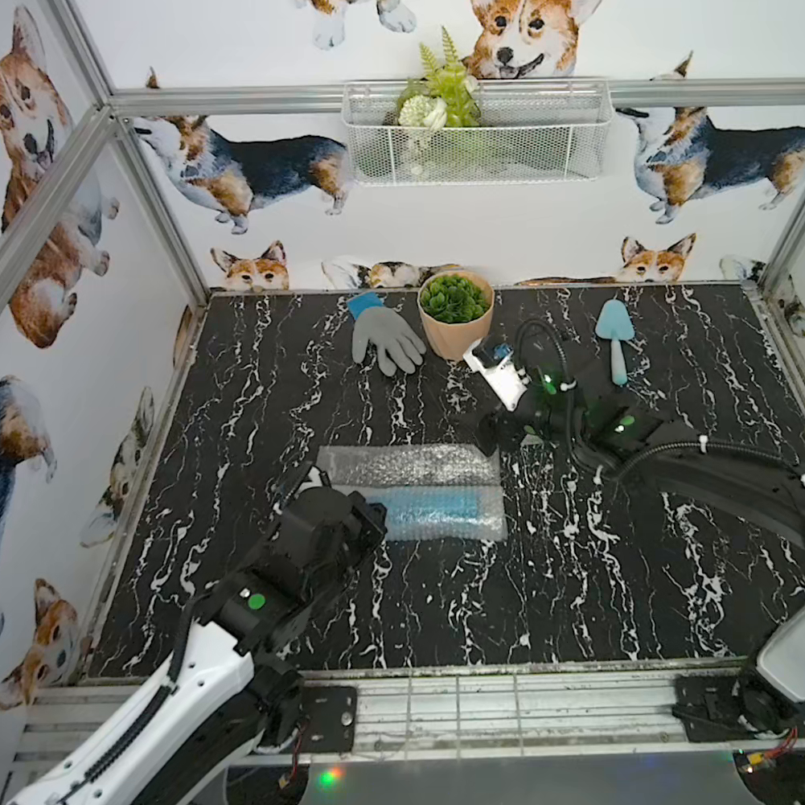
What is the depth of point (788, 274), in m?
1.231
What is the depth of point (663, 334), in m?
1.162
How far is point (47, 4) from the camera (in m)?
0.810
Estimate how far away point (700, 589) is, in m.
0.858
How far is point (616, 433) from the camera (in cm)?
64.5
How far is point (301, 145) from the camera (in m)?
1.027
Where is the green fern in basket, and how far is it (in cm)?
(443, 95), 83.7 cm
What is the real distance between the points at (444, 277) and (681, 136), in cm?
48.0
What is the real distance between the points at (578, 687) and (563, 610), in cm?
9.4
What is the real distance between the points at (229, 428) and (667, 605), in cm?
74.8
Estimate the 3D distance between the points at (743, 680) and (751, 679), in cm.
0.9
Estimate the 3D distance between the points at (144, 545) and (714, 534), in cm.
85.8
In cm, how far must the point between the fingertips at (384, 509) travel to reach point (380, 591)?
13.5
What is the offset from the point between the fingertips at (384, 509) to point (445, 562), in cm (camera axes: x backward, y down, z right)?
-6.6, 9.7, 8.2
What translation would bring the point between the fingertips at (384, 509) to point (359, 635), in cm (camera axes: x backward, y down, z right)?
0.1, 17.2, -3.5
